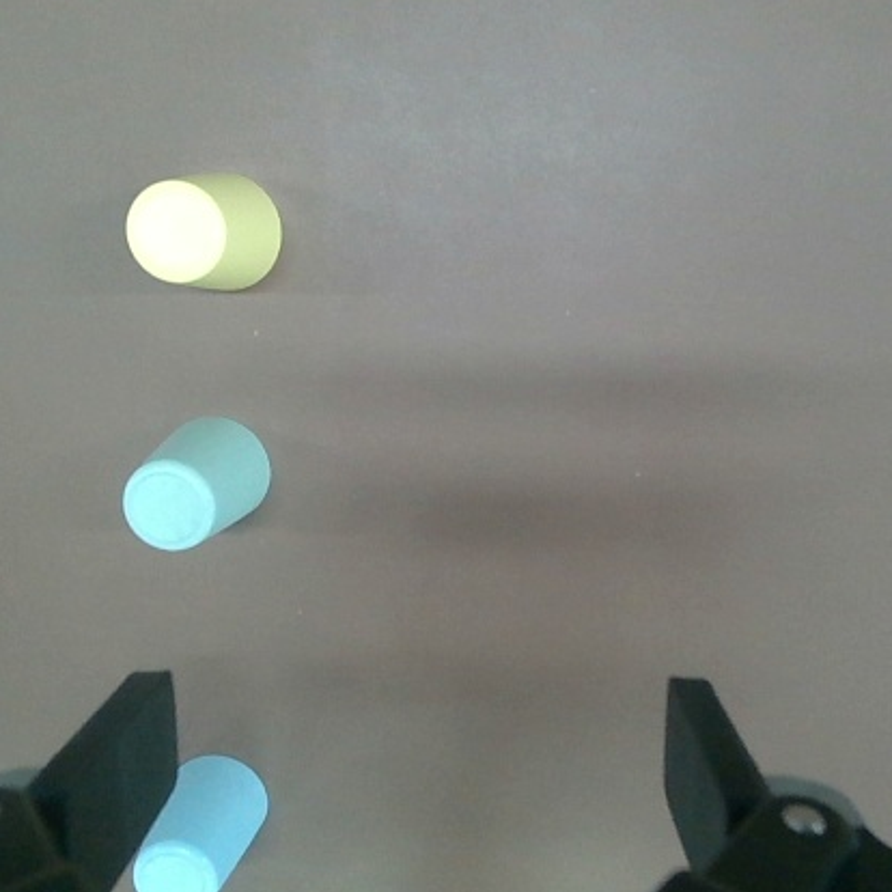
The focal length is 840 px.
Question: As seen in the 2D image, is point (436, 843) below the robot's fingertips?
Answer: Yes

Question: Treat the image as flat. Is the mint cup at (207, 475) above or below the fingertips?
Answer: Above

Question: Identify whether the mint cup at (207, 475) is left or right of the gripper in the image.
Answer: Left

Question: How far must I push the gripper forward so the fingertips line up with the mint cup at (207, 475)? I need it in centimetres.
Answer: About 33.3 centimetres

